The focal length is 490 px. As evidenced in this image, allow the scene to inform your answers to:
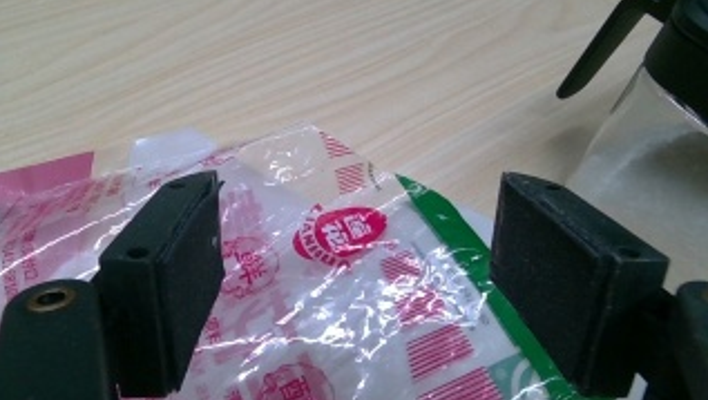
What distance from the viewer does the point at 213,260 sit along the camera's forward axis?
0.093 metres

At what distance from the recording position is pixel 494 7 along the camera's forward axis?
309mm

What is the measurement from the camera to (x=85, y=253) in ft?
0.469

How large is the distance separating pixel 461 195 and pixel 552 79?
106 millimetres

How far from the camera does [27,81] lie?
225 millimetres

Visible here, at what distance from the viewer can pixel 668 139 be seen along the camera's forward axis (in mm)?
156

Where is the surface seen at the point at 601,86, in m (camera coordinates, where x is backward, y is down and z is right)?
(-0.264, -0.060, 0.131)

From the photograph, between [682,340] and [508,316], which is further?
[508,316]

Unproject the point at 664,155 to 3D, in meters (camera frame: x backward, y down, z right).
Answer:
(-0.160, -0.014, 0.099)

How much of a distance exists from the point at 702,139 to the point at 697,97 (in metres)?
0.014

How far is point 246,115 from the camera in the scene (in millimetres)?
224

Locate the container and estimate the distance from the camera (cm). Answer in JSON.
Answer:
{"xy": [702, 108], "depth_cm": 14.3}

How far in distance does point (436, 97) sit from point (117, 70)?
16.1 cm

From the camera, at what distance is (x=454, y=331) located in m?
0.126

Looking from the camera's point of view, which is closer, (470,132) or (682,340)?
(682,340)

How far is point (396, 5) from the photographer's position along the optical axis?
0.300 meters

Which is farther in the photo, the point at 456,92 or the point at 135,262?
the point at 456,92

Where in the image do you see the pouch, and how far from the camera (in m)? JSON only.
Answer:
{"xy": [333, 318], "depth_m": 0.130}

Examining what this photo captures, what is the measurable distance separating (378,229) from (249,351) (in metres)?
0.052
